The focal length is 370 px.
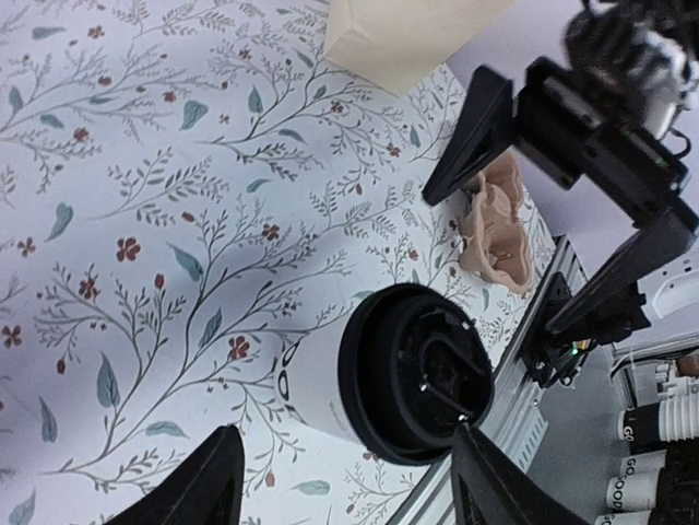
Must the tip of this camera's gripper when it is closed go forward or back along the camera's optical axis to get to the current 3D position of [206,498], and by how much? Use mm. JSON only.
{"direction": "back", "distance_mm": 26}

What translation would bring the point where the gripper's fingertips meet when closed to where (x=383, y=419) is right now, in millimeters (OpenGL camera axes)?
(15, -14, -47)

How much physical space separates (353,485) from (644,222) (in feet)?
0.849

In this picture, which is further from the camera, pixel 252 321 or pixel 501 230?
pixel 501 230

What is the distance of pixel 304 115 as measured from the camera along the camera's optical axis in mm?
326

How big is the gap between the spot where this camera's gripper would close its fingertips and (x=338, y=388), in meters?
0.055

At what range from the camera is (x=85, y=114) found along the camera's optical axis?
0.690 ft

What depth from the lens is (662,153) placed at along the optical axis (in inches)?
4.99

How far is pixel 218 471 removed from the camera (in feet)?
0.249

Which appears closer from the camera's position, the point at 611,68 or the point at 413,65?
the point at 611,68

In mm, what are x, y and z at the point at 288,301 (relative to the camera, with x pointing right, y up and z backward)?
(-41, -32, -263)

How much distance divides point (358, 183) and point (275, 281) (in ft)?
0.426

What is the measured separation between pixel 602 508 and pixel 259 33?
2.908 ft

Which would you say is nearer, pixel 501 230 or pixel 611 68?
pixel 611 68

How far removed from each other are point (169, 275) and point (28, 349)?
10.3 cm

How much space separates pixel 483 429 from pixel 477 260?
172mm

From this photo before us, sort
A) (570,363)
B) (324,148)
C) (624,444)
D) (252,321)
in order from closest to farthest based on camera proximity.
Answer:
(252,321) < (324,148) < (570,363) < (624,444)

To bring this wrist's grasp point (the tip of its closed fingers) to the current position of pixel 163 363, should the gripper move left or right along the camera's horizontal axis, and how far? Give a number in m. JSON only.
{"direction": "left", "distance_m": 0.111}

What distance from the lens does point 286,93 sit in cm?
32.3

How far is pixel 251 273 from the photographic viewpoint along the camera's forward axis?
253 millimetres

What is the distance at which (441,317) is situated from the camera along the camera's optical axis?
170 millimetres

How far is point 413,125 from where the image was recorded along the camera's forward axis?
1.380 ft

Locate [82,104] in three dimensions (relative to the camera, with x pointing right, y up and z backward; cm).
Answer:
(-19.4, 11.2, -21.0)

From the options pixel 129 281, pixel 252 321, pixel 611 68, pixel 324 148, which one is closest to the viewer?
pixel 611 68

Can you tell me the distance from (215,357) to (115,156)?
0.503 feet

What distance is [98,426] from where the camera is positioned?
16.6 cm

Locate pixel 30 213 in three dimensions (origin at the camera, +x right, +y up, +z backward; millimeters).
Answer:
(-198, 27, -174)
